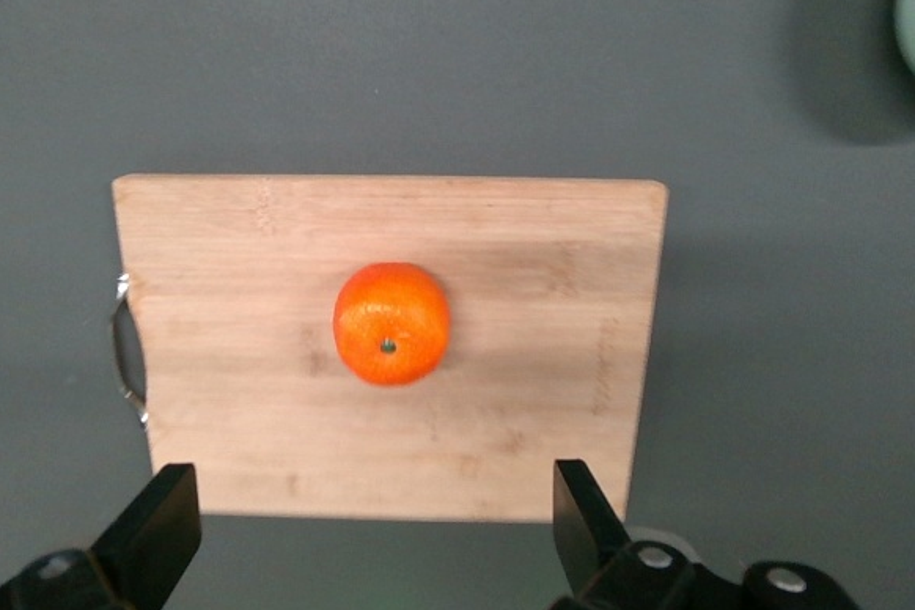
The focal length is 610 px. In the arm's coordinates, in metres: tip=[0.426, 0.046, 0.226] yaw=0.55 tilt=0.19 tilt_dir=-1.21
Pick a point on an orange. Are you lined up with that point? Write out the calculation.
Orange: at (392, 312)
Spot straight below the gripper: (408, 300)
Error right in the picture ~ -0.008 m
Error up in the picture ~ -0.006 m
Picture right, in the arm's axes = (cos(yaw), sin(yaw)) = (cos(0.55), sin(0.55)) = (0.853, 0.523)
Picture up, in the arm's axes = (-sin(yaw), cos(yaw)) = (-0.523, 0.853)
Move = error right * picture right + error up * picture up = -0.008 * (0.853, 0.523) + (-0.006) * (-0.523, 0.853) = (-0.004, -0.009) m
New position = tip + move = (0.426, 0.046) + (-0.004, -0.009) = (0.422, 0.037) m
Distance to move = sqrt((-0.004)**2 + (-0.009)**2) = 0.010 m
Lined up (within 0.02 m)? 0.010 < 0.02, so yes
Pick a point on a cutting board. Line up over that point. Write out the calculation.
Cutting board: at (239, 263)
Spot straight below the gripper: (408, 300)
Error right in the picture ~ -0.107 m
Error up in the picture ~ 0.008 m
Picture right, in the arm's axes = (cos(yaw), sin(yaw)) = (cos(0.55), sin(0.55)) = (0.853, 0.523)
Picture up, in the arm's axes = (-sin(yaw), cos(yaw)) = (-0.523, 0.853)
Move = error right * picture right + error up * picture up = -0.107 * (0.853, 0.523) + 0.008 * (-0.523, 0.853) = (-0.095, -0.049) m
New position = tip + move = (0.426, 0.046) + (-0.095, -0.049) = (0.331, -0.003) m
Distance to move = sqrt((-0.095)**2 + (-0.049)**2) = 0.107 m
Lined up before the move (within 0.02 m)? 0.107 >= 0.02, so no
